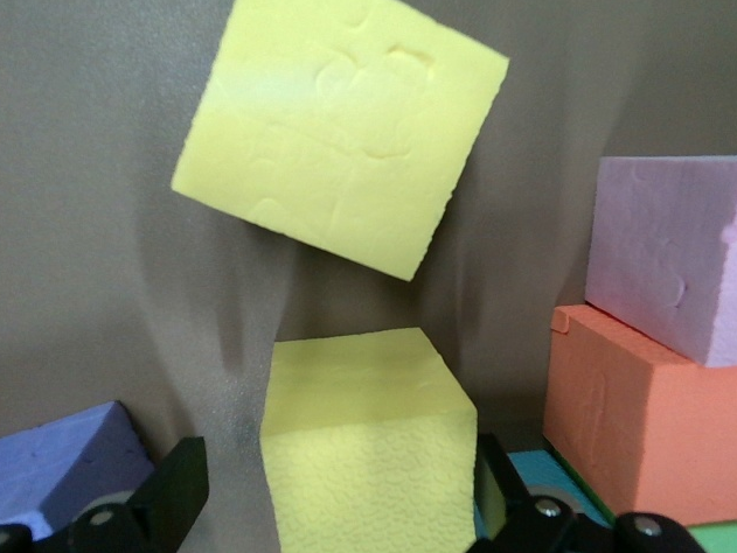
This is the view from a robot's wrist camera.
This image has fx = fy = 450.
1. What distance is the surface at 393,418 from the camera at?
Roughly 12.1 cm.
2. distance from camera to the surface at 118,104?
About 15.0 cm from the camera.
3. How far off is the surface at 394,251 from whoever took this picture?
Roughly 11.3 cm from the viewpoint.
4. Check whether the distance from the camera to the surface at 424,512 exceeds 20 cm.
no
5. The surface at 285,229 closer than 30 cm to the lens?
yes
